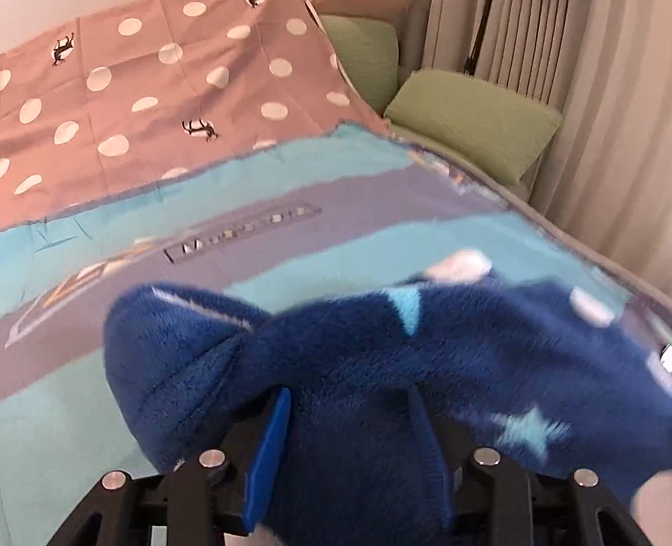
- What is the depth value of the surface at x=302, y=35? Report lengths in mm. Format: JSON
- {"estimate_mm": 866}
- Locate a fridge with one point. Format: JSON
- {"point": null}
- Which one is farther, camera-wise: the surface at x=361, y=180 or the surface at x=275, y=151? Format: JSON
- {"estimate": "surface at x=275, y=151"}
- How far is the pink dotted sheet @ x=122, y=111 from me, looking through this camera? Report lengths in mm. Format: JSON
- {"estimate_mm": 620}
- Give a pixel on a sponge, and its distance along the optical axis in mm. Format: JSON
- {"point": null, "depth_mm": null}
